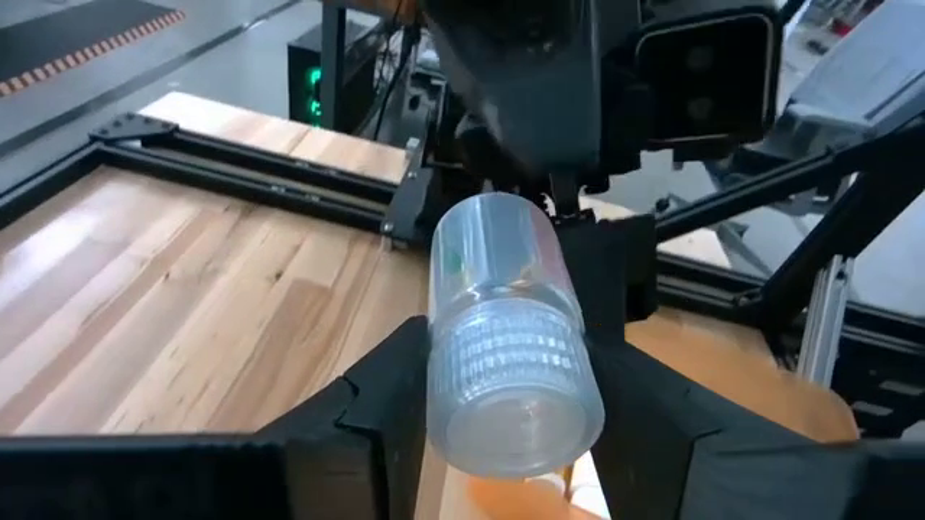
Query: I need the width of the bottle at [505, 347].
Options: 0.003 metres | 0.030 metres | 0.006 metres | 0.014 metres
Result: 0.030 metres
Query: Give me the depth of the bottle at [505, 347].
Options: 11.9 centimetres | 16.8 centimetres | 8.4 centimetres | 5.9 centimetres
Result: 8.4 centimetres
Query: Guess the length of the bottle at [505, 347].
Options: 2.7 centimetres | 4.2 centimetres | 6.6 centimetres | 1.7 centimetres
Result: 6.6 centimetres
